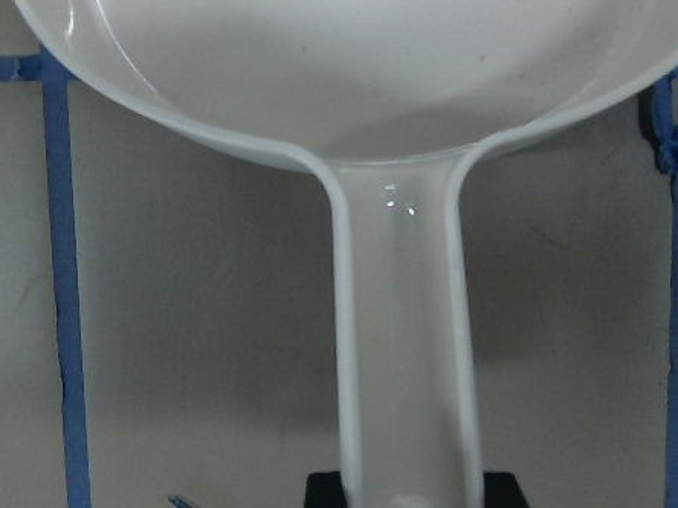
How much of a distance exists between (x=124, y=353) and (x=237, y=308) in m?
0.050

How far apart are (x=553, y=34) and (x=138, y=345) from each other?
191 millimetres

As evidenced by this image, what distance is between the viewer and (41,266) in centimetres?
28.6

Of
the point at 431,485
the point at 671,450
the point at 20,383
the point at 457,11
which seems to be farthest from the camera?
the point at 20,383

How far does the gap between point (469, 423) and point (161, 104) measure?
0.421ft

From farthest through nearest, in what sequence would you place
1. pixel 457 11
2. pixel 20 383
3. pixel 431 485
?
1. pixel 20 383
2. pixel 457 11
3. pixel 431 485

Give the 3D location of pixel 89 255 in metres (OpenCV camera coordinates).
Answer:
(-0.099, 0.001, 0.283)

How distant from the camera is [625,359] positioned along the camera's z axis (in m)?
0.264

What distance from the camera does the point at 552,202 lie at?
26.3 cm

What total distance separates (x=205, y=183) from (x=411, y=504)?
0.538 feet

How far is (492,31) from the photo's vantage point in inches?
8.74

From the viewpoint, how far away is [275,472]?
0.925 ft

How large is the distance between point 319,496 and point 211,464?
0.500 ft

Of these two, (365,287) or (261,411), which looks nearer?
(365,287)

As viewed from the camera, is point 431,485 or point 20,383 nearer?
point 431,485

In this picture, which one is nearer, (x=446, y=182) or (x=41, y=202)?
(x=446, y=182)

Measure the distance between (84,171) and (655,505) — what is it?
256 mm

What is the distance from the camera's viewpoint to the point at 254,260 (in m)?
0.277

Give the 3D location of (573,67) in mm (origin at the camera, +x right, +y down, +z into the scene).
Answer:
(72, -57, 216)

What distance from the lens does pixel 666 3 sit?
20.2 cm

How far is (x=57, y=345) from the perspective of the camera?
0.288m

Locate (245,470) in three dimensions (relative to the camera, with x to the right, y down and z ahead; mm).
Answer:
(-38, 87, 283)

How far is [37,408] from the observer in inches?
11.44
